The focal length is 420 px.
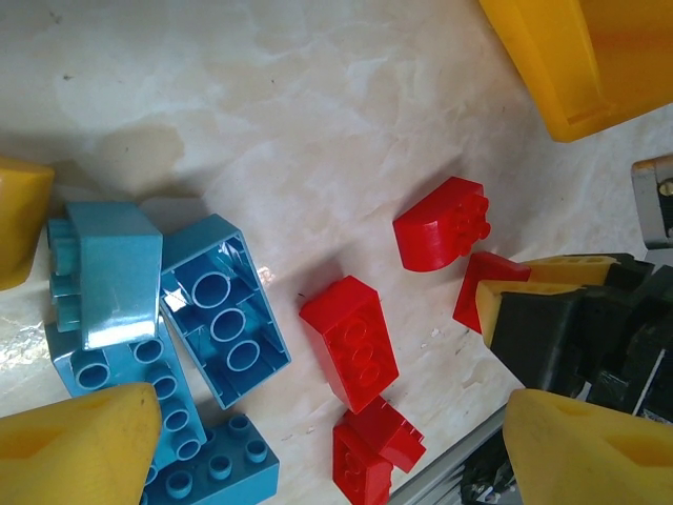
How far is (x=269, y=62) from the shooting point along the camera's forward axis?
5.52 inches

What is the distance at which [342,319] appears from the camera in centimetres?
17.5

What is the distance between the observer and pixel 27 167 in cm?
10.2

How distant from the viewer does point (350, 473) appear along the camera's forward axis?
9.55 inches

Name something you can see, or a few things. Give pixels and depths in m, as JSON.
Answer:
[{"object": "blue legos", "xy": [210, 317], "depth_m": 0.137}, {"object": "orange bin", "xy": [589, 64], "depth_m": 0.182}, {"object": "red lego", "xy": [352, 342], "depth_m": 0.187}]

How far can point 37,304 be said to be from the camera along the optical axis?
0.124 metres

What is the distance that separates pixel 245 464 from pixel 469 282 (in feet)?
0.570

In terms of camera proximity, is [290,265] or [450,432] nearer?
[290,265]

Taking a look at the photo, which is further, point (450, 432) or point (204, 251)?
point (450, 432)

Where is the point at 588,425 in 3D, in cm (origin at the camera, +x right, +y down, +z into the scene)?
(4.6, 3.0, 7.2)

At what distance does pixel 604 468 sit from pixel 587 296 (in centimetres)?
15.2

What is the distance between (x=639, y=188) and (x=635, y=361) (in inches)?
2.89

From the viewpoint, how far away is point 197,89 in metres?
0.129

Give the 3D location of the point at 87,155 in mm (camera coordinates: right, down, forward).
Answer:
(-70, -29, 118)

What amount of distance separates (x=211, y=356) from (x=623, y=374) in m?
0.170

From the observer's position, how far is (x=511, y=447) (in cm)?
9.1

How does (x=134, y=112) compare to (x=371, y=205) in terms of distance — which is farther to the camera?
(x=371, y=205)

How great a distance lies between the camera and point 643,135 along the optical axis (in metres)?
0.373
